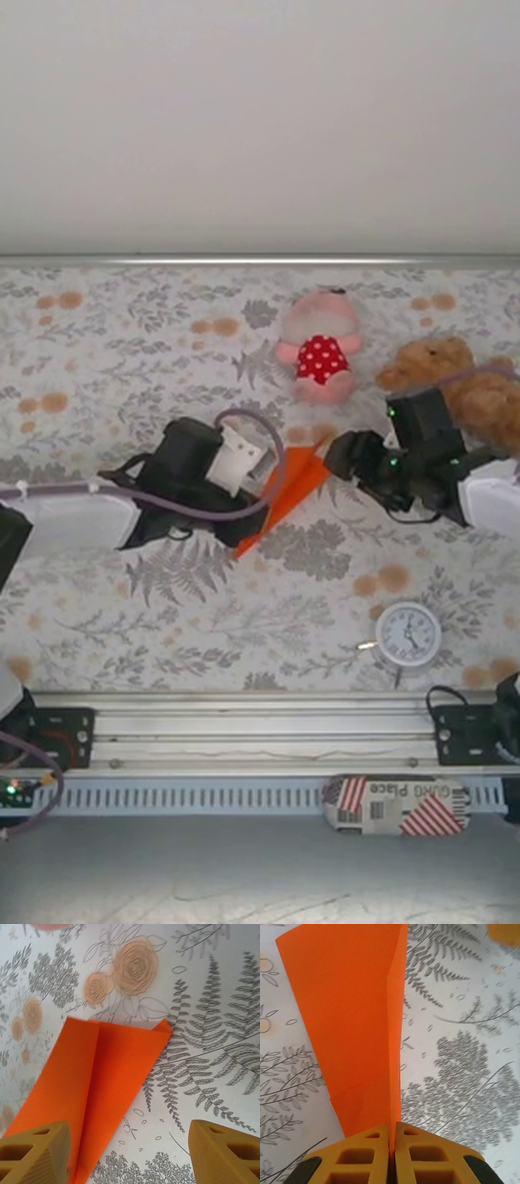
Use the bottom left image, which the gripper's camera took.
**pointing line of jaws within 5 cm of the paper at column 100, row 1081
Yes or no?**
Yes

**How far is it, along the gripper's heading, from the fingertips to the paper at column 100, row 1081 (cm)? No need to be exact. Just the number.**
8

